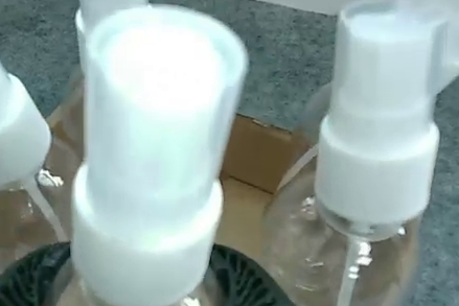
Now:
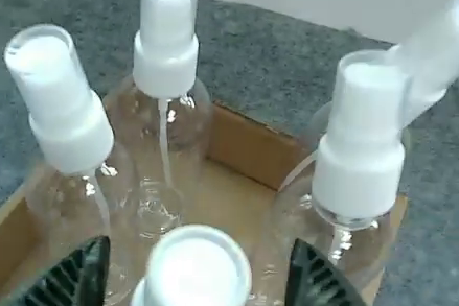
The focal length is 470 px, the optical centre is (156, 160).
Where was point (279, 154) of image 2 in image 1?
[272, 151]
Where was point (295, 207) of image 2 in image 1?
[295, 213]
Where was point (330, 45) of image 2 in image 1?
[321, 32]
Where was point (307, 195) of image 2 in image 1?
[310, 198]
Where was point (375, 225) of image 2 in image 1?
[402, 232]
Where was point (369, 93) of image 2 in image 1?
[385, 48]
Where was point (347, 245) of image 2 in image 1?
[366, 261]
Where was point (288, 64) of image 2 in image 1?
[275, 54]
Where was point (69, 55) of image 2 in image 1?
out of view
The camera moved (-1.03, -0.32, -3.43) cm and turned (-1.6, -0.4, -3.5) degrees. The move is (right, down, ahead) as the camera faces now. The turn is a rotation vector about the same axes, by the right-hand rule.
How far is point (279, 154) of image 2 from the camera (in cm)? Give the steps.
Same point in image 1: (272, 151)
Lens distortion: small
With the camera's turn undone = (272, 151) rotated by (1.6, 0.4, 3.5) degrees = (276, 145)
Parallax in y = 145 - 154 = -9 px, too small to triangulate
Depth ≈ 24.6 cm
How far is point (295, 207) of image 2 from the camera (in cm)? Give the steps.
Same point in image 1: (295, 213)
Lens distortion: small
With the camera's turn undone = (295, 213) rotated by (1.6, 0.4, 3.5) degrees = (295, 208)
Parallax in y = 208 - 207 = 1 px, too small to triangulate
Depth ≈ 15.8 cm
